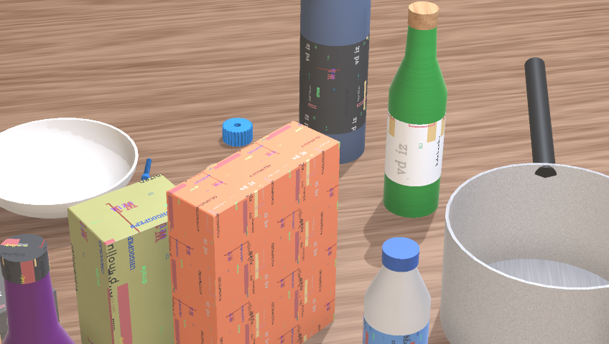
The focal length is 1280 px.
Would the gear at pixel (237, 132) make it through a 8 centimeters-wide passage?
yes
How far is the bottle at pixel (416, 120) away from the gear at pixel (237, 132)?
~26 centimeters
